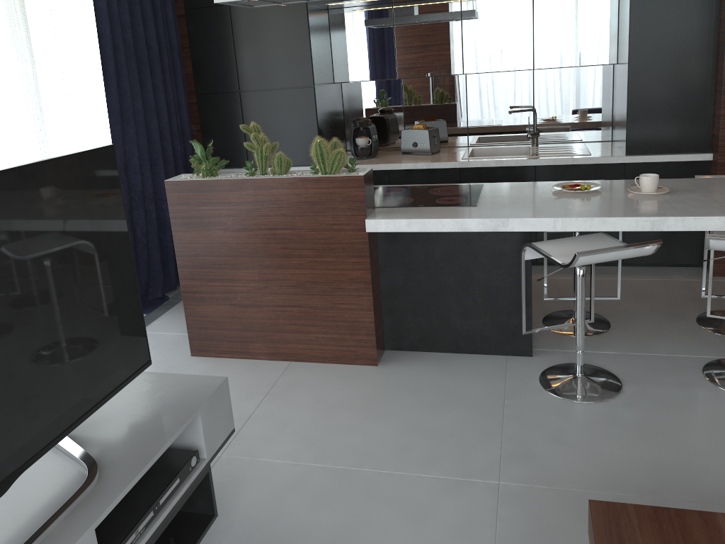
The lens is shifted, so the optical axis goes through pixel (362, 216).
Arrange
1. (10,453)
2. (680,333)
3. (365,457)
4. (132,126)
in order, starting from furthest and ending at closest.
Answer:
(132,126) → (680,333) → (365,457) → (10,453)

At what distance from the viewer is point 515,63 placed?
4.48 metres

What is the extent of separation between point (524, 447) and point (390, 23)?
324cm

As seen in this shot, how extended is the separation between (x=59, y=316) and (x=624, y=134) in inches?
140

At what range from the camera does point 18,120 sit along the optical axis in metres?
3.15

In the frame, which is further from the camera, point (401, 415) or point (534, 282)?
point (534, 282)

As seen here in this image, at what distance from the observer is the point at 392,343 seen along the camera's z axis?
128 inches

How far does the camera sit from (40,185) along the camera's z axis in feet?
5.06

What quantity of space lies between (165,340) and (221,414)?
1.73 m

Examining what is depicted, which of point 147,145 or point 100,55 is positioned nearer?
point 100,55

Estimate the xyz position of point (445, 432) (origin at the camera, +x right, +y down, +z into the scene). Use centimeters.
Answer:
(33, 87, 252)

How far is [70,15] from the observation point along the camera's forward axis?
351 cm

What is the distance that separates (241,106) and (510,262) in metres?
2.47

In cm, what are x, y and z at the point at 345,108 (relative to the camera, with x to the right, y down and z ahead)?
(-14, -88, 507)

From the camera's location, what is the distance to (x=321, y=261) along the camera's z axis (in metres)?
3.03

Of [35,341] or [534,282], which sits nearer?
[35,341]

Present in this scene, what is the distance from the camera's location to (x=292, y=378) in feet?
9.99

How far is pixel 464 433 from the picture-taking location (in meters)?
2.50

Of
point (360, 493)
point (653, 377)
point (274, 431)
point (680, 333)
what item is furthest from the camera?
point (680, 333)

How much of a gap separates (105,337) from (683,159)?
3.53 metres

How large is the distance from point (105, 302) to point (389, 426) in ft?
4.35

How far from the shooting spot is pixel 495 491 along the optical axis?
7.08ft

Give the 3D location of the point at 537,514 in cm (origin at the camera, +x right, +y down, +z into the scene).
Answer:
(57, 97, 204)
